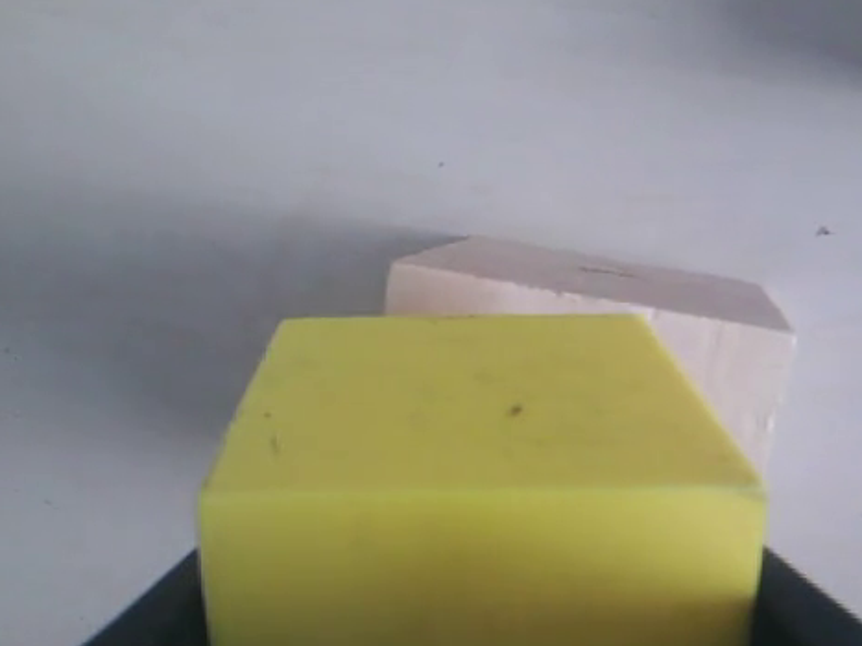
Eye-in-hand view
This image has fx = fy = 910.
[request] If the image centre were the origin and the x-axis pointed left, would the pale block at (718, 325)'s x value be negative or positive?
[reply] negative
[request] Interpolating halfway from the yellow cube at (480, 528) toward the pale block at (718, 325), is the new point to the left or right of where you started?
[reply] right
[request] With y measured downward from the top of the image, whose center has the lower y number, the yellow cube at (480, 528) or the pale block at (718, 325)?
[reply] the pale block
